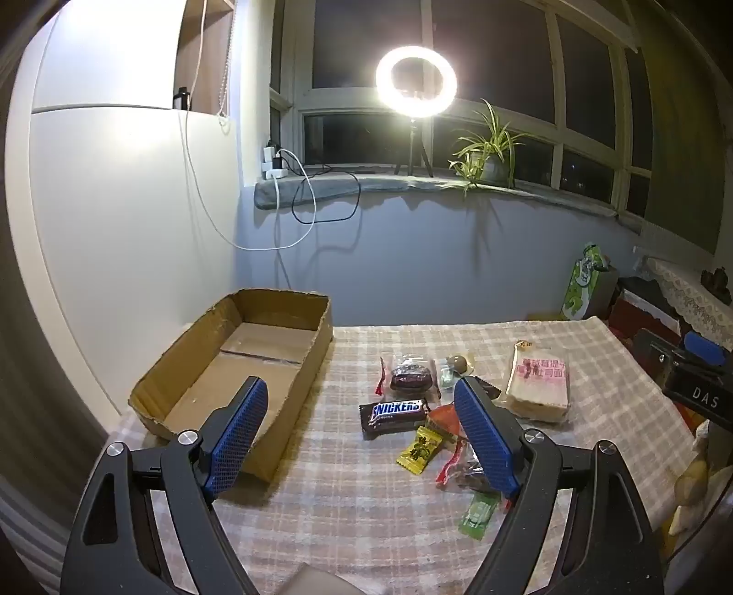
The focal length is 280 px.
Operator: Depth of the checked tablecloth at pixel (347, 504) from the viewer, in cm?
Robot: 20.1
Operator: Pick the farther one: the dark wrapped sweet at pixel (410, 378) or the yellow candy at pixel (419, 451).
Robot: dark wrapped sweet
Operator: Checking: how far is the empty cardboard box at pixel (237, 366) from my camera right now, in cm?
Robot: 35.0
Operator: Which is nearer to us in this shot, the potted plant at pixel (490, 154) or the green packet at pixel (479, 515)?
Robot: green packet
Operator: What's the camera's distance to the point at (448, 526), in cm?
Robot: 17.7
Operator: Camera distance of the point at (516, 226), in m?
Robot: 0.773
